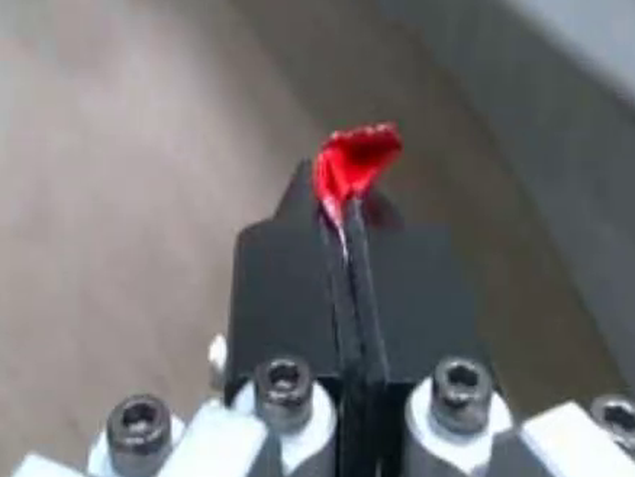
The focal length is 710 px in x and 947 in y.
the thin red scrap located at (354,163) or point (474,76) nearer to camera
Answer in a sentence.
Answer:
The thin red scrap located at (354,163) is the nearer one.
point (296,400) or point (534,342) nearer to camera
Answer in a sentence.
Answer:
Point (296,400) is the nearer one.
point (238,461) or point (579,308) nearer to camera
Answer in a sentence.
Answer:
Point (238,461) is the nearer one.
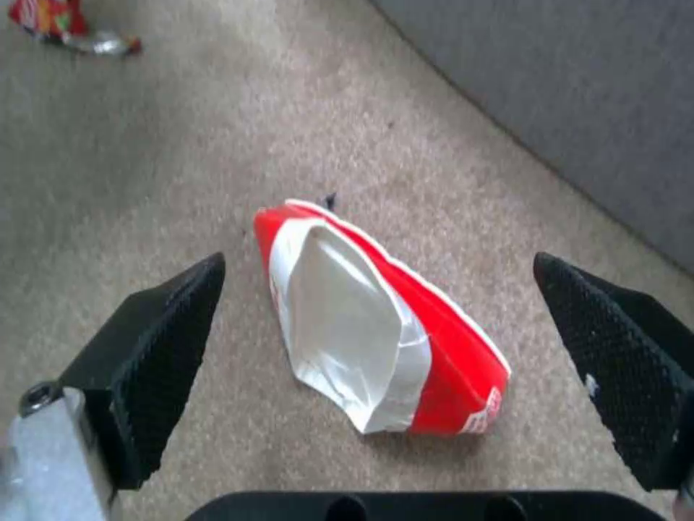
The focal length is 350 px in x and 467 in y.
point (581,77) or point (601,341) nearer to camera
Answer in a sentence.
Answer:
Point (601,341) is the nearer one.
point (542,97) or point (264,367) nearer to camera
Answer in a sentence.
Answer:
Point (264,367) is the nearer one.
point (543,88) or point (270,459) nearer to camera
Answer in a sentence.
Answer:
Point (270,459) is the nearer one.
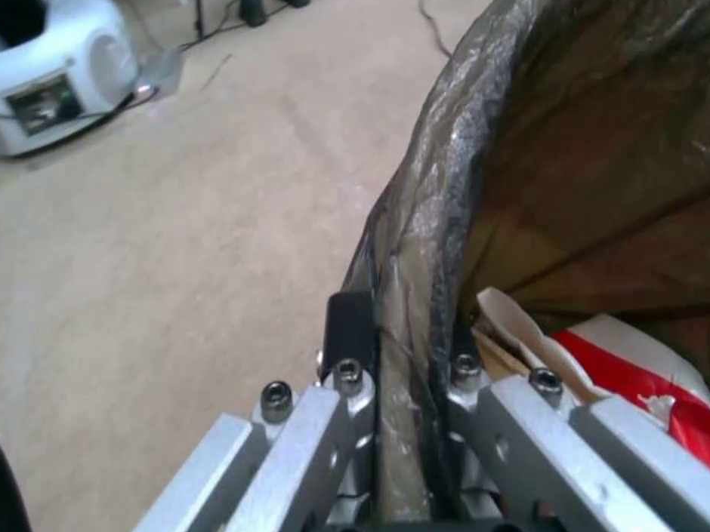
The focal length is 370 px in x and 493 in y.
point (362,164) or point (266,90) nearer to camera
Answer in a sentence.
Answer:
Point (362,164) is the nearer one.
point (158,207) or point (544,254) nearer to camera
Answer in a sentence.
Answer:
Point (544,254) is the nearer one.
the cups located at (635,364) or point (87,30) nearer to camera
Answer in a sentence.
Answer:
The cups located at (635,364) are the nearer one.
